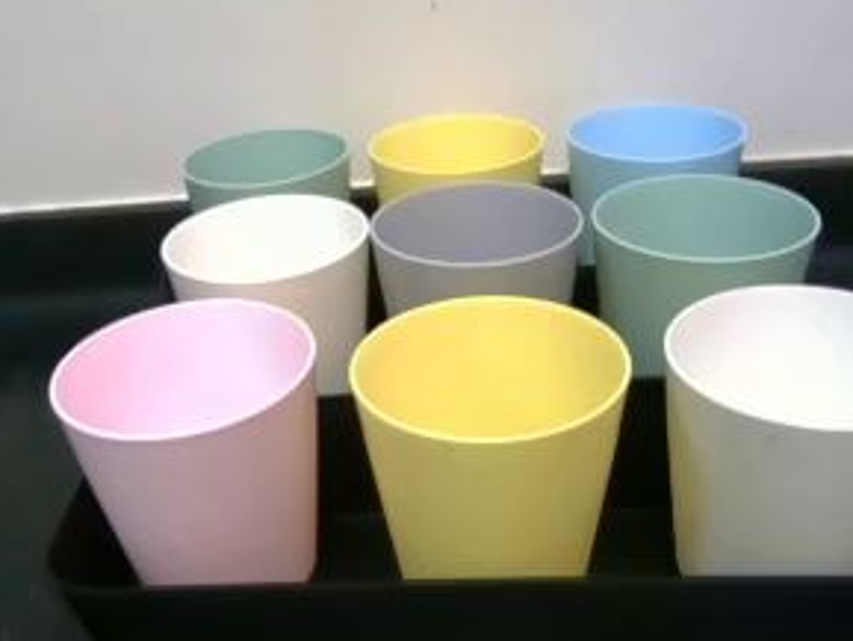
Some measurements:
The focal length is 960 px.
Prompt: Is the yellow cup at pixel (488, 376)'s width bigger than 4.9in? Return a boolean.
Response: False

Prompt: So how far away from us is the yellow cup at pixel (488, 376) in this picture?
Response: 12.2in

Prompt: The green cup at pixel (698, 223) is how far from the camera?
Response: 14.9in

